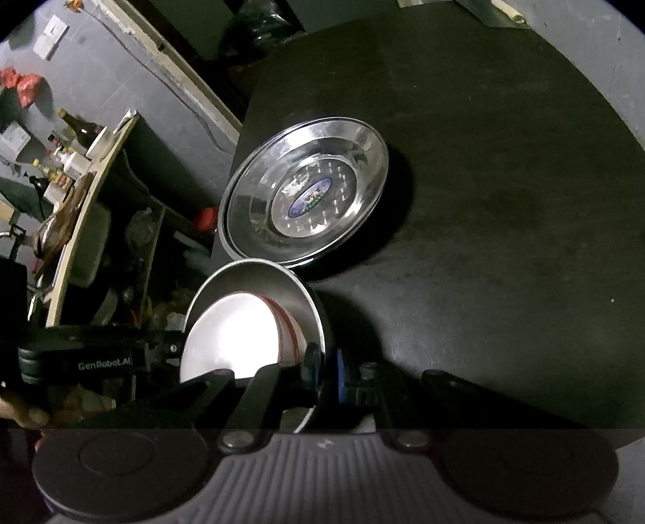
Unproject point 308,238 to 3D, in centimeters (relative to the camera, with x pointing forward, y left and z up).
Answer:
(24.5, 1.4, 3.4)

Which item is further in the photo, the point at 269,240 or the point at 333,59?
the point at 333,59

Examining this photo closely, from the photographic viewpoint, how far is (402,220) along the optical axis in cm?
23.2

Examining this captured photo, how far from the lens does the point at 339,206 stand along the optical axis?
0.818 ft

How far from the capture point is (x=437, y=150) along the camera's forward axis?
0.793 ft

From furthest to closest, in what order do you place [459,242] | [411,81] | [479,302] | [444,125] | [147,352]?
[411,81] → [444,125] → [459,242] → [479,302] → [147,352]

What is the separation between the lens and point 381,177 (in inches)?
8.28

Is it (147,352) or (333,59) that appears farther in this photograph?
(333,59)

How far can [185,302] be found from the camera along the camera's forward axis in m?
1.125

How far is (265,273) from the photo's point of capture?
0.184m

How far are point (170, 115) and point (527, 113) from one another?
1.076 metres

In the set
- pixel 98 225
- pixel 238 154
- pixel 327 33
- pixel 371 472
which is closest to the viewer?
pixel 371 472

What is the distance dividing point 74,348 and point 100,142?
3.265 ft

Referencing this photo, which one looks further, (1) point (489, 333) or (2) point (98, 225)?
(2) point (98, 225)

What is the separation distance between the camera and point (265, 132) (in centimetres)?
36.0

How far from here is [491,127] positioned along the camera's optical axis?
0.227 meters

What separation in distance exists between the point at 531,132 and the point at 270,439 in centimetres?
30.8

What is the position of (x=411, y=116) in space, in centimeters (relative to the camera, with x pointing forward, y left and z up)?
(27.0, -8.9, 17.1)

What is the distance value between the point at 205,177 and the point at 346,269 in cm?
116.4

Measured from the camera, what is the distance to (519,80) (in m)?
0.232

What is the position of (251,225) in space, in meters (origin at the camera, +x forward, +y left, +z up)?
(0.270, 0.070, 0.051)

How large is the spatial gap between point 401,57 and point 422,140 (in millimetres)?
185

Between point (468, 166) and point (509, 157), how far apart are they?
0.137 ft
